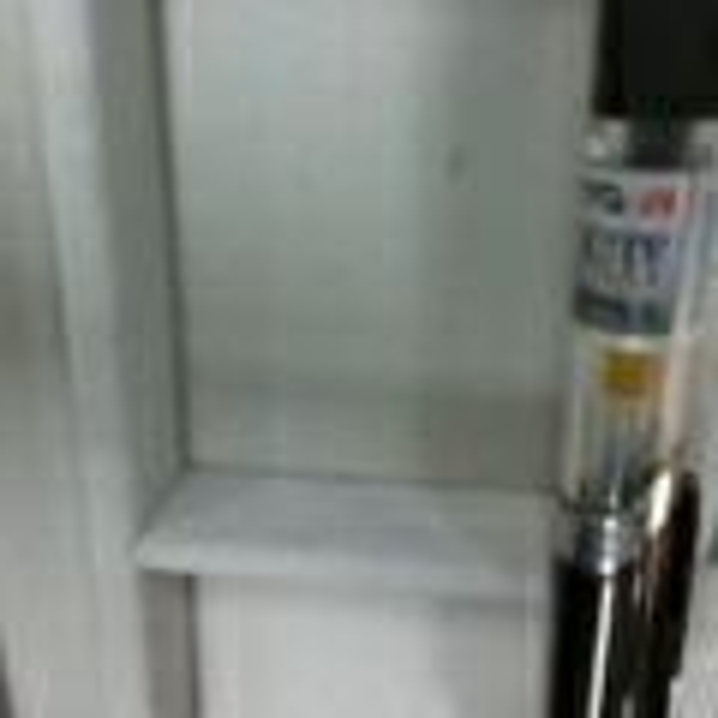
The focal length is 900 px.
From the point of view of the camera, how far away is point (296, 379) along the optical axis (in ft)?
0.376

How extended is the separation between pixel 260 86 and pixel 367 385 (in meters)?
0.037

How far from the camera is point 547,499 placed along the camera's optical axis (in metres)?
0.115

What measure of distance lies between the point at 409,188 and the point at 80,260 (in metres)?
0.037

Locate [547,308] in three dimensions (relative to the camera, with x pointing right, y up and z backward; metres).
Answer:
(0.019, 0.009, -0.105)

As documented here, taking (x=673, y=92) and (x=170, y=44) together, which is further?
(x=170, y=44)

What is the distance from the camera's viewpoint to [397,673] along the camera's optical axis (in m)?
0.130

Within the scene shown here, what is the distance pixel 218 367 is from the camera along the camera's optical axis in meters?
0.116

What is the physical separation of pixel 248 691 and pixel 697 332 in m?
0.087

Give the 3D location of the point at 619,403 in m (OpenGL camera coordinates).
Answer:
(0.021, -0.002, -0.083)

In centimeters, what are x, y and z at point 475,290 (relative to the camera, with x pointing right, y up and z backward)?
(1.0, 1.1, -10.6)

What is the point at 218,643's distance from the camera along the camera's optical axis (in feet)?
0.433

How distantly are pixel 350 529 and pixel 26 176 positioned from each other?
0.058 meters

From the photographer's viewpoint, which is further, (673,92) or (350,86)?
(350,86)

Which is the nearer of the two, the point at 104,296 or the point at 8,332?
the point at 104,296

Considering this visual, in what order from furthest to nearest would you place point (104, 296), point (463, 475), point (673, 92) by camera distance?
point (463, 475) → point (104, 296) → point (673, 92)

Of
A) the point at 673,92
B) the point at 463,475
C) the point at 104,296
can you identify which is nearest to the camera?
the point at 673,92

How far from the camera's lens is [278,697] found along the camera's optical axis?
134 mm

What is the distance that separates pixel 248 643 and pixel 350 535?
3.3 cm

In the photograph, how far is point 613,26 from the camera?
0.235 ft

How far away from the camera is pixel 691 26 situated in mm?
70

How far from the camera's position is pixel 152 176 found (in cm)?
10.2
